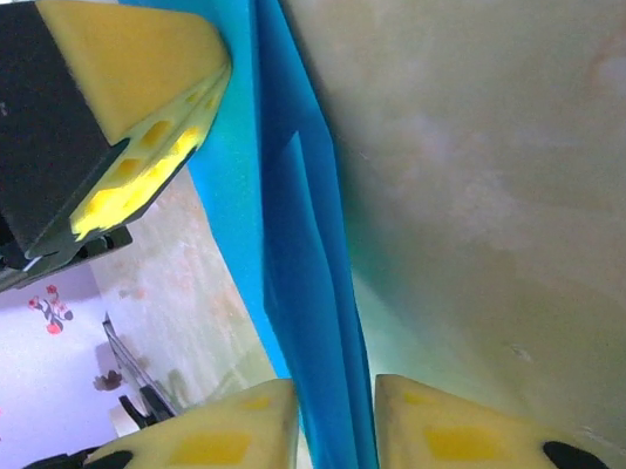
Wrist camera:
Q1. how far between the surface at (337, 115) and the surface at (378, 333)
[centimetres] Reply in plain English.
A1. Around 5.3 cm, point to point.

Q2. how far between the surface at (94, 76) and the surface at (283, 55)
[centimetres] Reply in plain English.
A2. Around 4.0 cm, point to point.

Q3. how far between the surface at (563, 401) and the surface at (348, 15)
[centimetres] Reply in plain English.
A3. Around 7.7 cm, point to point.

